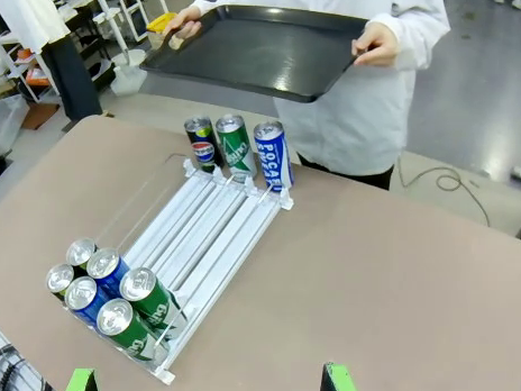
Looking at the green can near (140, 289), how wide is it? In centimetres, please. No need to be exact. Spell it out.
five centimetres
